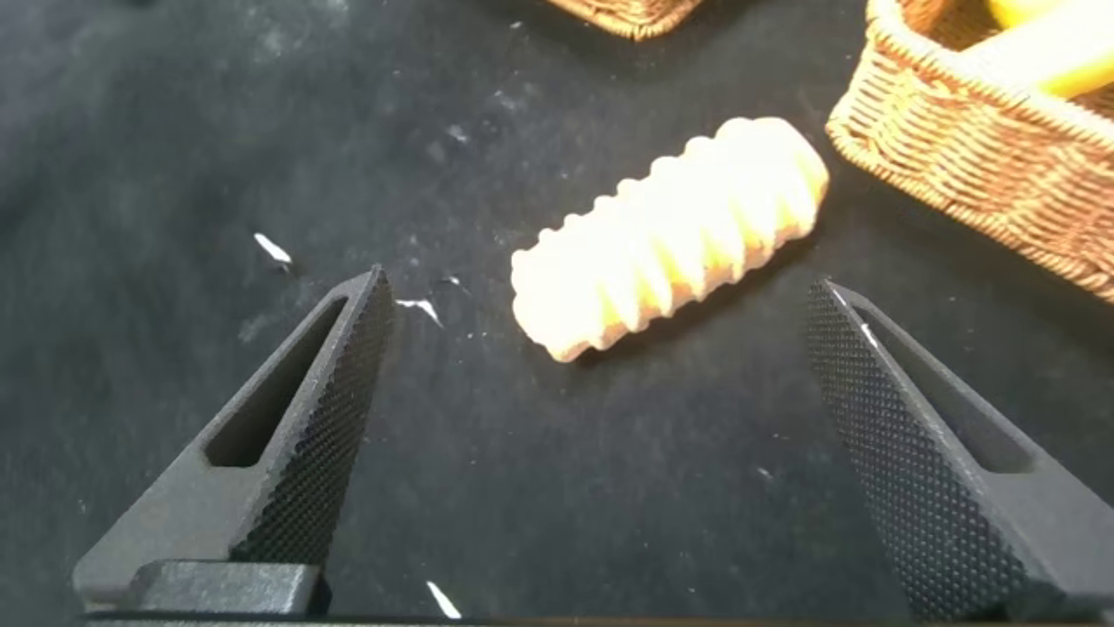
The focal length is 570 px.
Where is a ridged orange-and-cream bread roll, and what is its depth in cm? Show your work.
Location: (693, 225)
Endpoints: (518, 322), (815, 153)
Apparent size = √((815 - 518)² + (322 - 153)²) = 342 px
Real size ≈ 14.5 cm
Distance from the camera = focal length · real size / apparent size = 570 · 14.5 / 342 = 24.2 cm
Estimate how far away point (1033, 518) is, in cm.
7.1
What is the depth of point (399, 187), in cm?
31.3
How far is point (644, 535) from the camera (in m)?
0.219
